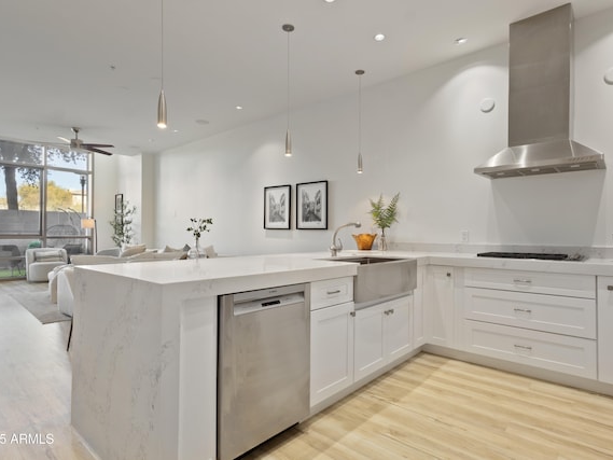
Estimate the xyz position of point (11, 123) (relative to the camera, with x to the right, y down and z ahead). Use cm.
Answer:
(-535, -194, 661)

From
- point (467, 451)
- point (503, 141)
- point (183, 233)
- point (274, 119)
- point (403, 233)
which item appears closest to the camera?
point (467, 451)

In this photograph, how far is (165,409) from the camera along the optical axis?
147 cm

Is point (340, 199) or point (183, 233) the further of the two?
point (183, 233)

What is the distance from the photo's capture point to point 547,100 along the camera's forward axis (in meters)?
2.94

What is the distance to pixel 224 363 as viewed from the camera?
1.62 m

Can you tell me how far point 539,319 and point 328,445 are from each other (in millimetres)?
1923

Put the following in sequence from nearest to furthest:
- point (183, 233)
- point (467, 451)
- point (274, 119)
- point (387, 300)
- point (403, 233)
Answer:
1. point (467, 451)
2. point (387, 300)
3. point (403, 233)
4. point (274, 119)
5. point (183, 233)

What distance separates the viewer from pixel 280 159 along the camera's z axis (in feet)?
18.9

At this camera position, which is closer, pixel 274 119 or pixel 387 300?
pixel 387 300

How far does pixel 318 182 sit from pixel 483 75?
2.44 meters

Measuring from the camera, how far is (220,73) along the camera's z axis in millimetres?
4342

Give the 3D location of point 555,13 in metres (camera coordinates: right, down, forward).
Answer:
(2.12, -1.85, 2.91)

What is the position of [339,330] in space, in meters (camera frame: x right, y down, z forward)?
(0.22, 0.66, 2.30)

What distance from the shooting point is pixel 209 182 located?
723 centimetres

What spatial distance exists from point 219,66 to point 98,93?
211cm

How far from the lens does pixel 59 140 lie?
780 centimetres

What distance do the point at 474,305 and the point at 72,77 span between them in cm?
531

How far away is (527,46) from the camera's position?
305 centimetres

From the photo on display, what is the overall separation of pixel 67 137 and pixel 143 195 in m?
1.93

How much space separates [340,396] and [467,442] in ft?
2.74

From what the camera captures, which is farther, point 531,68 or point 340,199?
point 340,199

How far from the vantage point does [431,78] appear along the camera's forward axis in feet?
13.0
